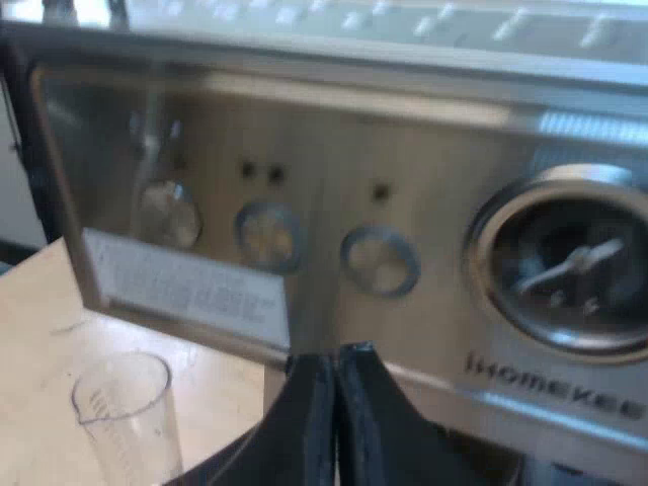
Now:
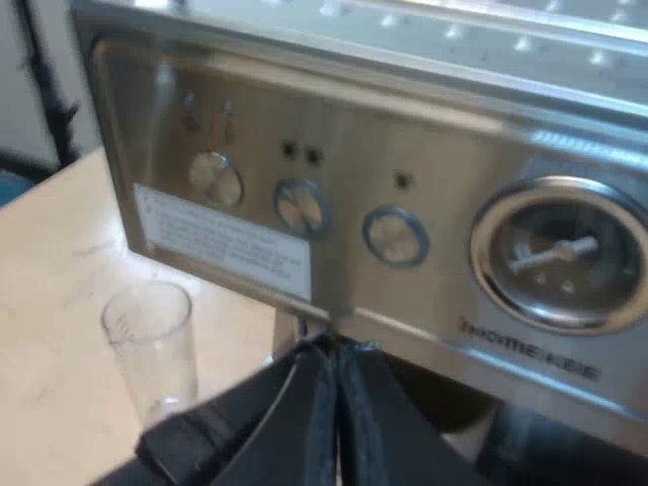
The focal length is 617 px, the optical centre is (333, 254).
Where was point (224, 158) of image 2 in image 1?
[180, 188]
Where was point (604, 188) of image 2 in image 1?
[623, 180]
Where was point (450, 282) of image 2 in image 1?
[448, 312]
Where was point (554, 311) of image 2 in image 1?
[579, 336]
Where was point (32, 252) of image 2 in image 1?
[9, 334]
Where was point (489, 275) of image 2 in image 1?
[495, 299]
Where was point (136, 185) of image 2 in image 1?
[85, 230]
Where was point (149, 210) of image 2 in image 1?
[101, 257]
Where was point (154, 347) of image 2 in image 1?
[130, 425]
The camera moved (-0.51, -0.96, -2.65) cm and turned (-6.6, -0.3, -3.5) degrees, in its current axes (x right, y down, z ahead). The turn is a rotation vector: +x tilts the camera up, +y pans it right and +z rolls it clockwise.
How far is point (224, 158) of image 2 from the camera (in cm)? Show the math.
Same point in image 1: (180, 188)
Lens distortion: small
With the camera's turn undone = (180, 188) rotated by (6.6, 0.3, 3.5) degrees = (187, 106)
Shift in y = 106 - 158 = -52 px
Pixels from centre = 106 - 254 = -148 px
Depth = (focal length * move down - pixels from centre * move ahead) / shift = (617 * (-0.96) - (-148) * (-2.65)) / (-52) = (-592.32 - 392.2) / (-52) = -984.52 / (-52) = 18.9 cm
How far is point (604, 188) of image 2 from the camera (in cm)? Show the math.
Same point in image 1: (623, 180)
Lens distortion: small
With the camera's turn undone = (623, 180) rotated by (6.6, 0.3, 3.5) degrees = (639, 125)
Shift in y = 125 - 188 = -63 px
Pixels from centre = 125 - 254 = -129 px
Depth = (focal length * move down - pixels from centre * move ahead) / shift = (617 * (-0.96) - (-129) * (-2.65)) / (-63) = (-592.32 - 341.85) / (-63) = -934.17 / (-63) = 14.8 cm
